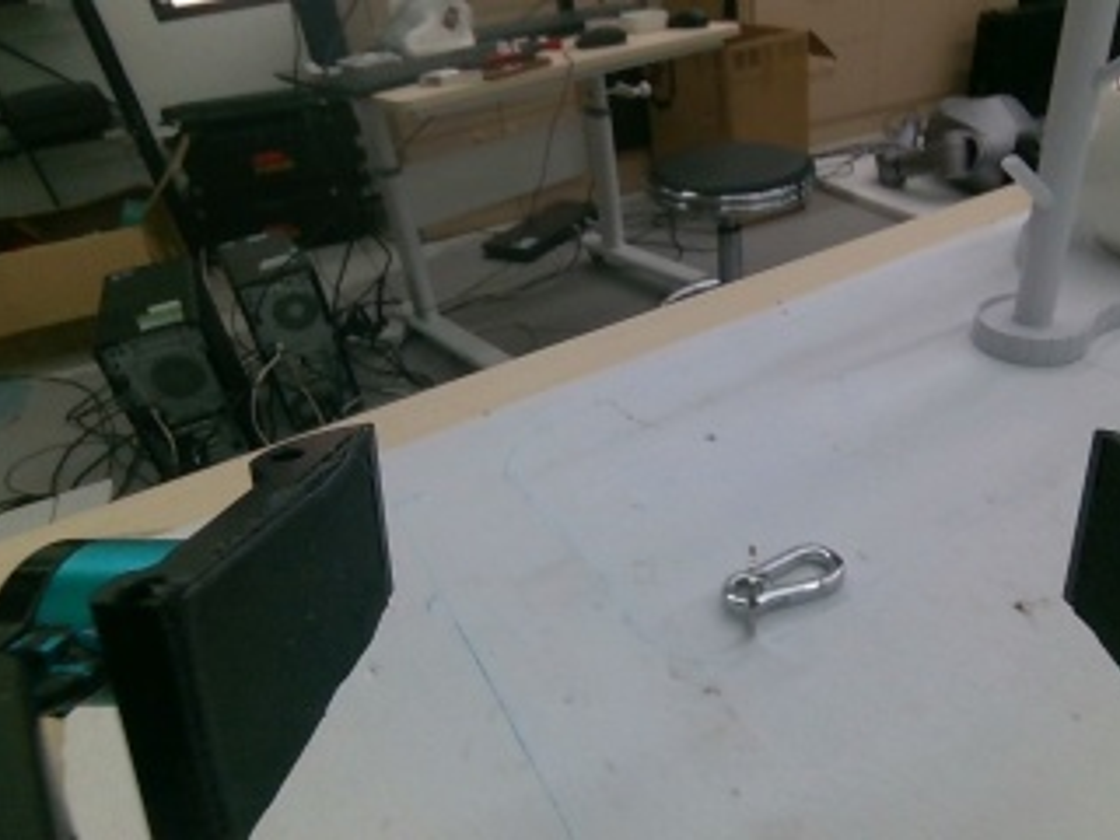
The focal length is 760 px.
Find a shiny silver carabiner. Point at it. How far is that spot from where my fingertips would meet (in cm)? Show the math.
Where the fingertips would meet: pixel (715, 470), depth: about 11.4 cm
Shiny silver carabiner: pixel (750, 593), depth: about 28.3 cm
Ahead = object depth - fingertip depth = 28.3 - 11.4 = 16.9 cm
Right of the fingertips: about 2.7 cm
Down from the fingertips: about 5.7 cm
Total distance = sqrt(ahead^2 + right^2 + down^2) = sqrt(16.9^2 + 2.7^2 + 5.7^2) = 18.0 cm
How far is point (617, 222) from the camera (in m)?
2.12
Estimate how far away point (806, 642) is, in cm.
26.6
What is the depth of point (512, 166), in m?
2.04
